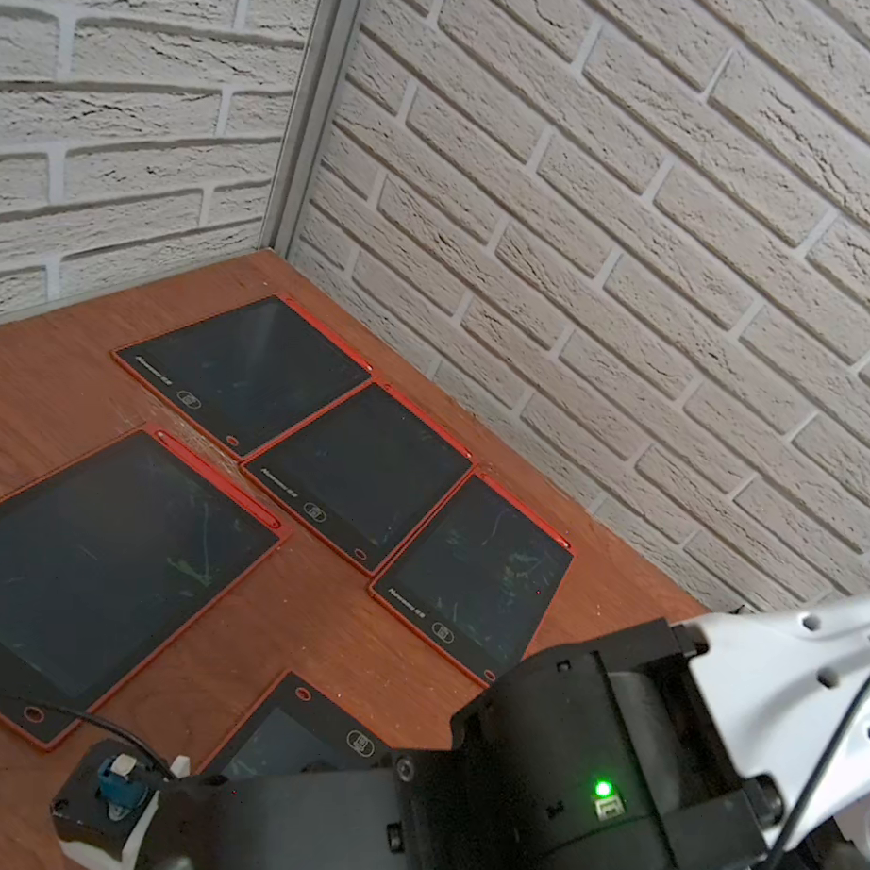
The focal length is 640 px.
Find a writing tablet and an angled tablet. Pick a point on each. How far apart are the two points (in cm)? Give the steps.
Writing tablet: pixel (60, 583), depth ~ 40.7 cm
Angled tablet: pixel (256, 367), depth ~ 61.4 cm
Difference across the image ~ 17.8 cm
Depth difference = 61.4 - 40.7 = 20.7 cm
Total distance = sqrt(difference across the image**2 + depth difference**2) = sqrt(17.8**2 + 20.7**2) = 27.3 cm
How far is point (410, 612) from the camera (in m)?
0.528
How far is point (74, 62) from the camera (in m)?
0.462
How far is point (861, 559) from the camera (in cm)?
68.4
